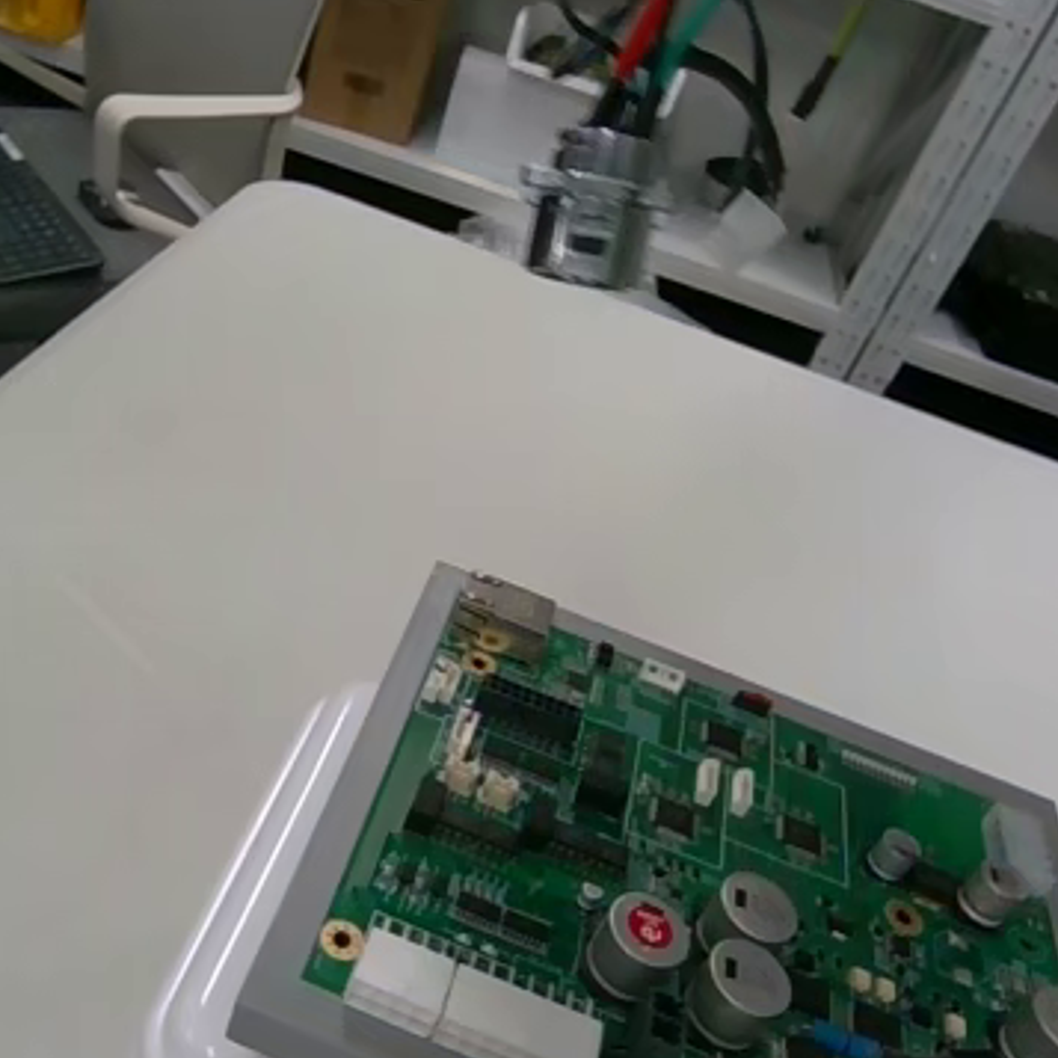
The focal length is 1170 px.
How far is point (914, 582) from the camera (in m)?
0.69
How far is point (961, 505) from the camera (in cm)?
77.8
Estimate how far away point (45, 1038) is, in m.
0.36
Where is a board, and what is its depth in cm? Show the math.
Position in the image: (523, 783)
Edges: (384, 775), (989, 1033)
Span in pixels = √((989 - 384)² + (1033 - 775)²) = 658 px
True span ≈ 14.9 cm
Distance from the camera = focal length × true span / span in pixels = 1170 × 14.9 / 658 = 26.5 cm
